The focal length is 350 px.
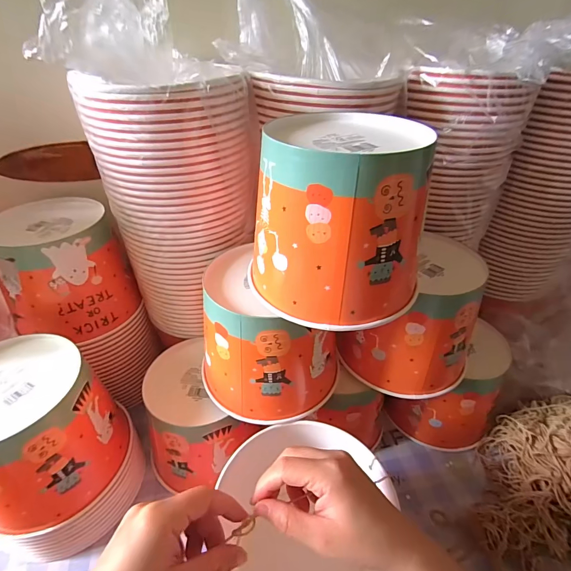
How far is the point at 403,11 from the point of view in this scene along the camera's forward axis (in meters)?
0.43

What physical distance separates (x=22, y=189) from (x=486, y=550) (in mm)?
762

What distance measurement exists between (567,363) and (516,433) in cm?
15.9

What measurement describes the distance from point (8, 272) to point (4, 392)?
13.1 cm

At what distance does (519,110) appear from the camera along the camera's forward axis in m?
0.36

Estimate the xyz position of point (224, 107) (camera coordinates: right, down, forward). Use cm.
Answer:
(-5.6, -16.3, 31.6)

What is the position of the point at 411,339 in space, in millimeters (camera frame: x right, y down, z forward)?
(128, 55, 352)

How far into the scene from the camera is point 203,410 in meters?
0.39

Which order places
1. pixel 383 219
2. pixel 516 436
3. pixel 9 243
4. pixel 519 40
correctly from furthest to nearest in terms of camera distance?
1. pixel 516 436
2. pixel 9 243
3. pixel 519 40
4. pixel 383 219

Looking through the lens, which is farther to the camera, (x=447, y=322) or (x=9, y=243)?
(x=9, y=243)

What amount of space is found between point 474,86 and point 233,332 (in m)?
0.34

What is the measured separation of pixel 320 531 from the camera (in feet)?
0.77

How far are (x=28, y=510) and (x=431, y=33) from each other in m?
0.65

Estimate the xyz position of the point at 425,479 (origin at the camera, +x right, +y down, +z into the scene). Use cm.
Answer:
(18.3, 25.4, 45.2)

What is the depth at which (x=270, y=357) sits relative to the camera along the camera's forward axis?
1.046 feet

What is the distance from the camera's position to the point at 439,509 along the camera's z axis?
0.42 meters

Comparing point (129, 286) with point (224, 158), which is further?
point (129, 286)

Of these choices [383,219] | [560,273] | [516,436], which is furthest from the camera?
[560,273]

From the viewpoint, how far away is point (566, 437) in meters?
0.42

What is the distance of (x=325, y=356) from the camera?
1.171ft

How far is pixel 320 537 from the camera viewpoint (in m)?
0.23

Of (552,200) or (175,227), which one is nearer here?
(175,227)

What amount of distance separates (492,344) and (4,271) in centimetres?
59.8
